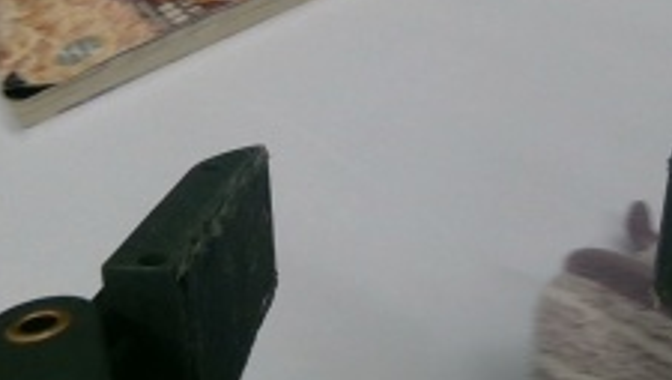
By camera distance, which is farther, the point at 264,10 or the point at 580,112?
the point at 264,10

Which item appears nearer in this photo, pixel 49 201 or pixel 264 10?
pixel 49 201

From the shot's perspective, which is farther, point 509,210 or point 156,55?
point 156,55

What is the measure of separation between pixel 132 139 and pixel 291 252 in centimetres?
9.5

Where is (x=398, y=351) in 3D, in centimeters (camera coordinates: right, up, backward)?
(1.9, -4.8, -19.4)

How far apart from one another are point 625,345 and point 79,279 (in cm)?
17.7

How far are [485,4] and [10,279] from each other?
0.231m

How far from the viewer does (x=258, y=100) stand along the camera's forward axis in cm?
28.2

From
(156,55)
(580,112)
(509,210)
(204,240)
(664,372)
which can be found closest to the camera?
(204,240)

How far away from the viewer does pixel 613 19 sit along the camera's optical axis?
0.287m

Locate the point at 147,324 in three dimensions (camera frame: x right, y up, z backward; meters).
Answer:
(-0.020, -0.014, -0.072)

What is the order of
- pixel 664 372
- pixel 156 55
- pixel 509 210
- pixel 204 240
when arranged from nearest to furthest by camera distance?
pixel 204 240
pixel 664 372
pixel 509 210
pixel 156 55

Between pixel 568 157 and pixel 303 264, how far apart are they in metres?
0.105

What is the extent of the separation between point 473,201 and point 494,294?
0.039 m

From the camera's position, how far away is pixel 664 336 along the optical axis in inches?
5.01

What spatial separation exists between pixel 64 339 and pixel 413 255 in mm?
158

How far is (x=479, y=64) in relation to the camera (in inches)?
10.97

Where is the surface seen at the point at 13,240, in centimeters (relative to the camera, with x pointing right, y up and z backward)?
(-11.4, -1.8, -24.7)

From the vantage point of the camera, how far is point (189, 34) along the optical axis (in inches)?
12.14

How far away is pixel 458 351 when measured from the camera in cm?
19.1

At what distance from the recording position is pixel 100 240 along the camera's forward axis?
24.1cm

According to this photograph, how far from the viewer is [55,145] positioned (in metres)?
0.281

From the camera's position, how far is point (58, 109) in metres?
0.293
